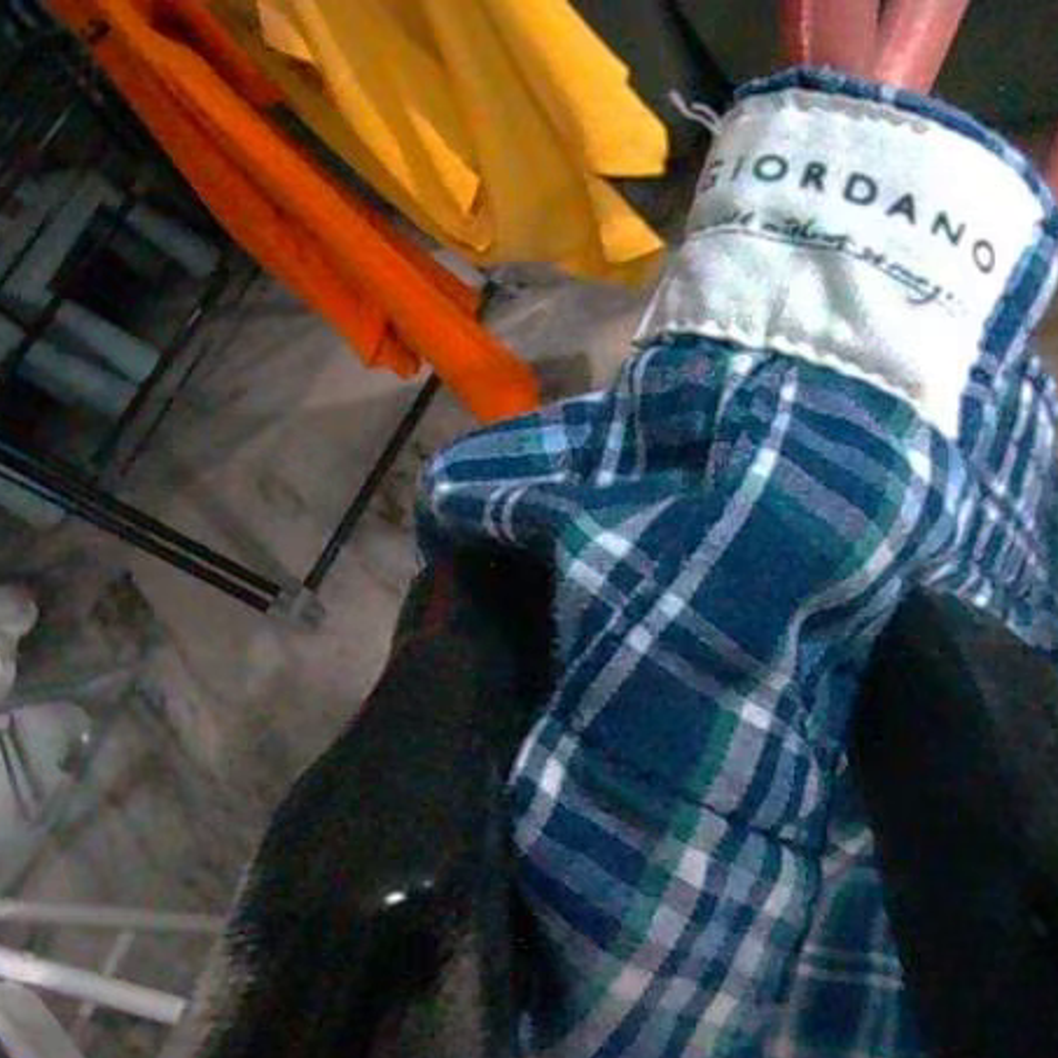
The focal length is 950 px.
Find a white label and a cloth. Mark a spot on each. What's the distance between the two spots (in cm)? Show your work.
White label: at (858, 239), depth ≈ 9.1 cm
Cloth: at (178, 68), depth ≈ 65.8 cm
Gap in the image plane ≈ 46.1 cm
Depth gap = 65.8 - 9.1 = 56.7 cm
Total distance = √(gap in the image plane² + depth gap²) = √(46.1² + 56.7²) = 73.1 cm
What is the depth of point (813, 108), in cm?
9.3
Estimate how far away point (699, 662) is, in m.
0.075
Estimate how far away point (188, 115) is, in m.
0.694
